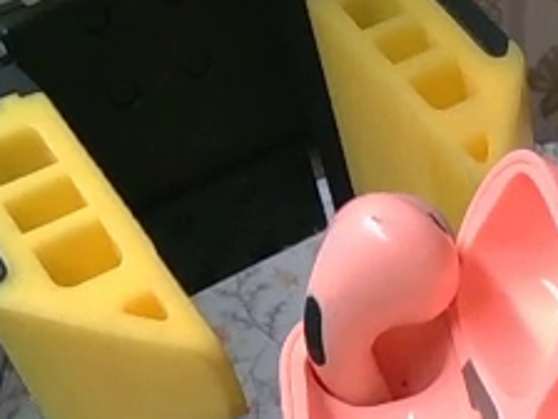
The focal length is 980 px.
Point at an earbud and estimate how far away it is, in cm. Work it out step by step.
Position in the image: (384, 273)
Edges: (327, 390), (421, 202)
Size in pixels = √((421 - 327)² + (390 - 202)²) = 210 px
Real size ≈ 2.2 cm
Depth = focal length · real size / size in pixels = 980 · 2.2 / 210 = 10.3 cm
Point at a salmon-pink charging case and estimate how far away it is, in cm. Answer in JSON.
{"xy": [556, 412], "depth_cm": 8.4}
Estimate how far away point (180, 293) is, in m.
0.142
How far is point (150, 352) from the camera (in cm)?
13.8
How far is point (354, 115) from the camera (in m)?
0.182
